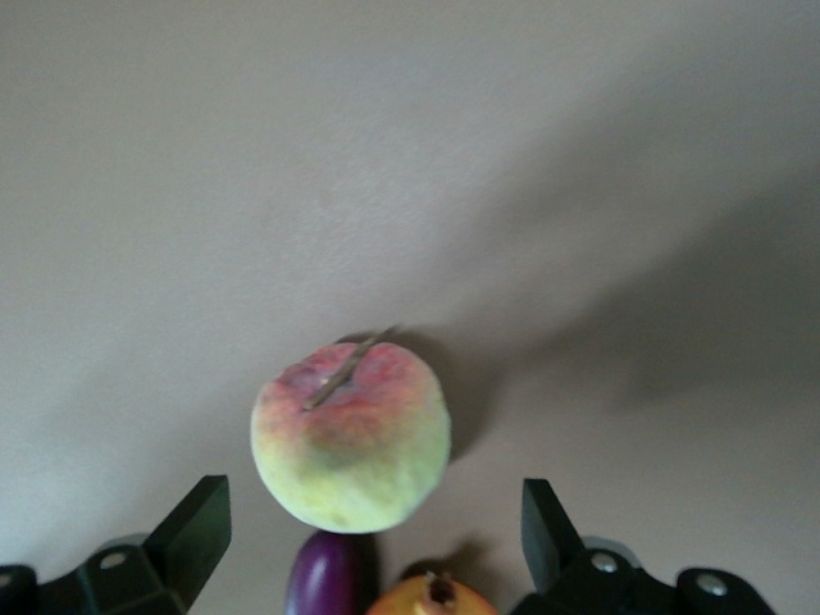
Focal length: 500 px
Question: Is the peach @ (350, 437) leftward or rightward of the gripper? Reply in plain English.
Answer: From what I can see, left.

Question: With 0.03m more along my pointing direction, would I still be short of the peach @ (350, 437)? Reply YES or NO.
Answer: NO.

